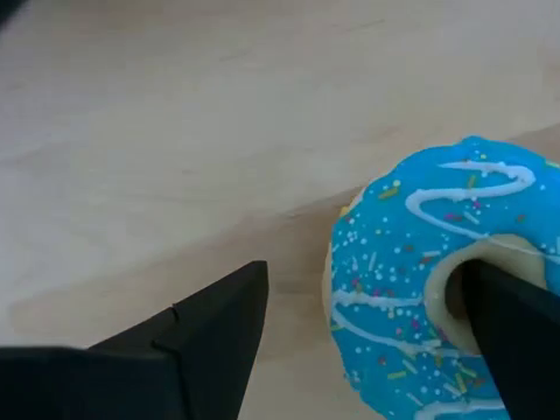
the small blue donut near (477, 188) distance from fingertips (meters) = 0.040
